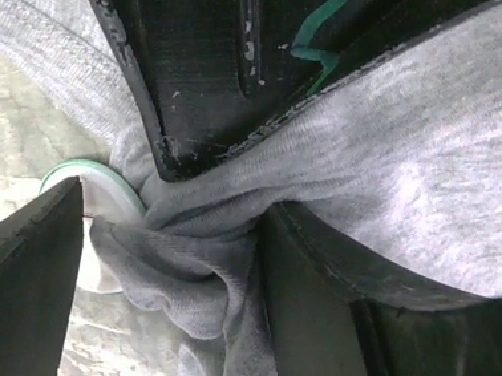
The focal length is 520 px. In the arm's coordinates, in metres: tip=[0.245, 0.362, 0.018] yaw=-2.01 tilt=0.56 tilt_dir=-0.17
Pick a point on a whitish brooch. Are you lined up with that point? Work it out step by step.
Whitish brooch: at (100, 203)
Spot straight below the gripper: (166, 189)
Gap right in the image ≈ -0.020 m
Gap up in the image ≈ -0.007 m
Image right, in the arm's axes = (cos(yaw), sin(yaw)) = (cos(-2.01), sin(-2.01)) = (-0.425, -0.905)
Image up, in the arm's axes = (-sin(yaw), cos(yaw)) = (0.905, -0.425)
Move = gap right × image right + gap up × image up = -0.020 × (-0.425, -0.905) + (-0.007) × (0.905, -0.425) = (0.002, 0.021) m
Goal = tip + move = (0.245, 0.362) + (0.002, 0.021) = (0.247, 0.383) m
Length of the move = √(0.002² + 0.021²) = 0.021 m
Lined up (within 0.02 m)? 0.021 ≥ 0.02, so no
